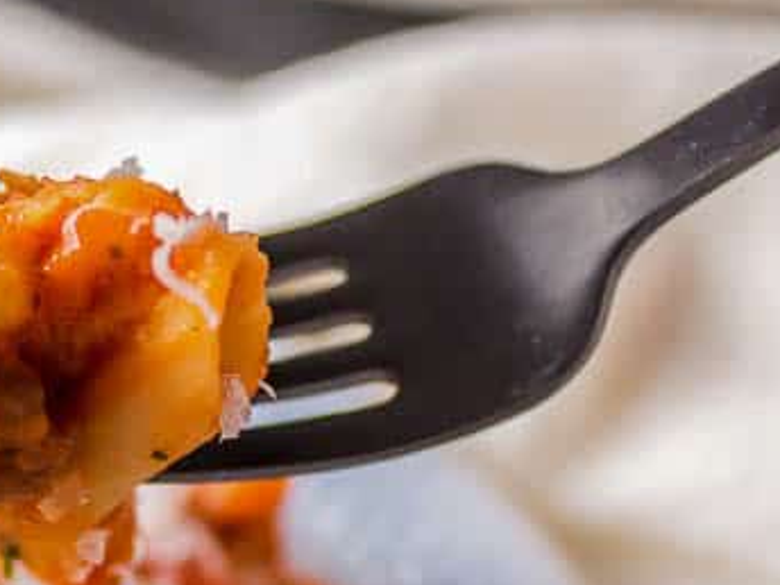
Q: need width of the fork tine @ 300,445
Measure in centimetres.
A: Looks like 0.4 centimetres.
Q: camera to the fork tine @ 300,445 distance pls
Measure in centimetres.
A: 25.3 centimetres.
